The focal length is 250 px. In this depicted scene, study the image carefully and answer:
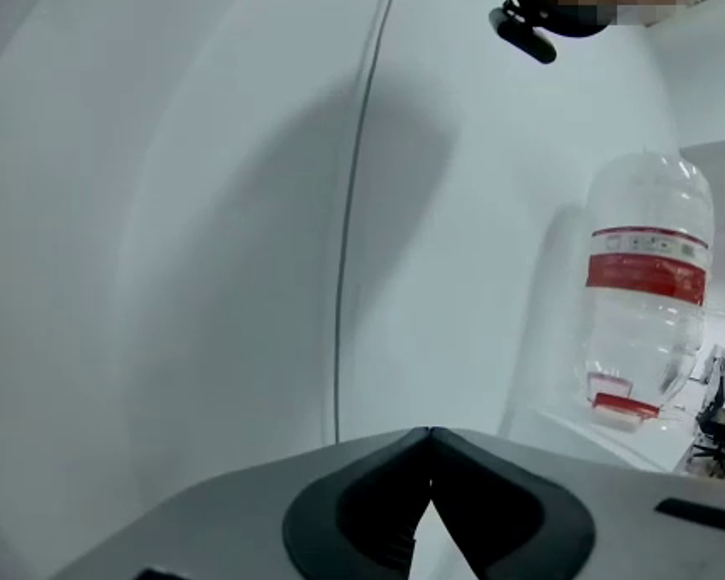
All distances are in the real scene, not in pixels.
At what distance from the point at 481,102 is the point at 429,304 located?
34.1cm

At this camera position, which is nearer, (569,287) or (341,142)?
(341,142)

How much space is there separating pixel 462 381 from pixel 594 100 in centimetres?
76.7

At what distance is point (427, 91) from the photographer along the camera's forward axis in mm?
314

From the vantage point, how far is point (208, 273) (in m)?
0.280

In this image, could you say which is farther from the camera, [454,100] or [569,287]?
[569,287]

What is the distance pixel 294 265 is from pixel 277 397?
160 mm

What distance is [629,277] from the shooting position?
232mm

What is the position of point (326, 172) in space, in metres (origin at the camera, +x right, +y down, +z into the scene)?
(-0.047, -0.138, 0.298)

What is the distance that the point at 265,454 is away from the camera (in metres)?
0.303

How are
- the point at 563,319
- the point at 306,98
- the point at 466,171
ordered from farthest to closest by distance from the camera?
the point at 563,319 → the point at 466,171 → the point at 306,98

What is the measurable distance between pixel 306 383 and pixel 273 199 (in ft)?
0.719

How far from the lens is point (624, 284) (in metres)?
0.239

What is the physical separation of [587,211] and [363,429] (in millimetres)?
557

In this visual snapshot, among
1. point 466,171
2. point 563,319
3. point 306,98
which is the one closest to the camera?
point 306,98

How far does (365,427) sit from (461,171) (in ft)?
1.285

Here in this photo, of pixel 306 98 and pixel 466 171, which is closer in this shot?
pixel 306 98

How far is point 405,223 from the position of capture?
323mm

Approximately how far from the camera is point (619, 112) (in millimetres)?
420

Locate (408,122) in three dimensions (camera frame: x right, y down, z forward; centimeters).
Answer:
(5.2, -23.0, 31.3)

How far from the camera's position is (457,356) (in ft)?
1.157

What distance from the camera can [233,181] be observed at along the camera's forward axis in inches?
10.90

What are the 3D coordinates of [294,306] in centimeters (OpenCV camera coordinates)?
(-8.0, 1.8, 30.3)
